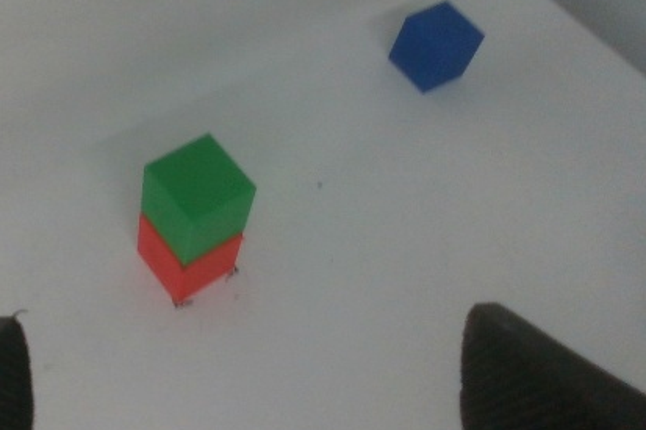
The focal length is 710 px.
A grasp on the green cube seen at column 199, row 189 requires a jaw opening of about 6.7 cm.
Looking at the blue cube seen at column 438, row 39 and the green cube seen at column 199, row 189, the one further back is the blue cube.
